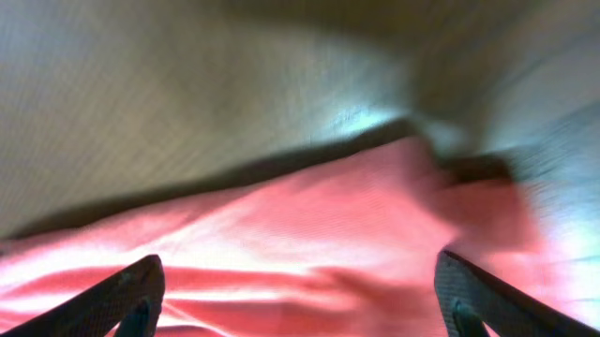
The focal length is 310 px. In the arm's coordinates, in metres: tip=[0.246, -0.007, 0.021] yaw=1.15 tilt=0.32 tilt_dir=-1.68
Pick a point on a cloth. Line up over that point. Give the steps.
Cloth: at (298, 253)
Going straight down, the gripper lands at: (321, 216)
Error right in the image ≈ -0.010 m
Error up in the image ≈ -0.024 m
Image right, in the arm's axes = (cos(yaw), sin(yaw)) = (cos(1.15), sin(1.15)) = (0.408, 0.913)
Image up, in the arm's axes = (-sin(yaw), cos(yaw)) = (-0.913, 0.408)
Move = error right × image right + error up × image up = -0.010 × (0.408, 0.913) + (-0.024) × (-0.913, 0.408) = (0.018, -0.019) m
Goal = tip + move = (0.246, -0.007) + (0.018, -0.019) = (0.264, -0.026) m
Distance to move = √(0.018² + (-0.019)²) = 0.026 m
Lined up before moving (within 0.02 m)? 0.026 ≥ 0.02, so no
